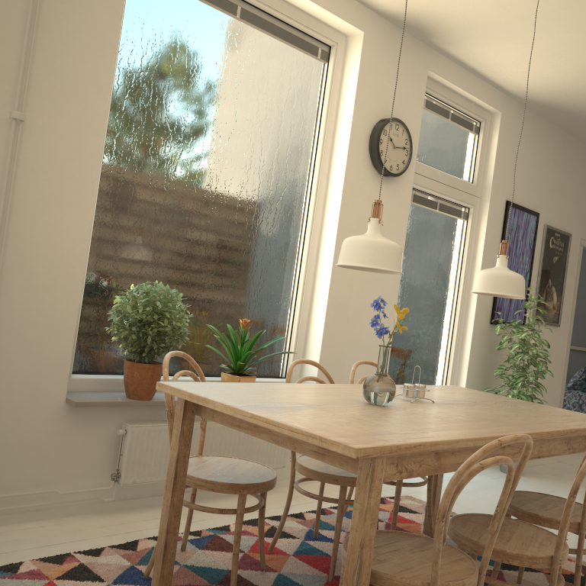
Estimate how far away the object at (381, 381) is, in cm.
242.7
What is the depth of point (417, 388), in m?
2.625
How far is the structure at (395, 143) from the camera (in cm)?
431.6
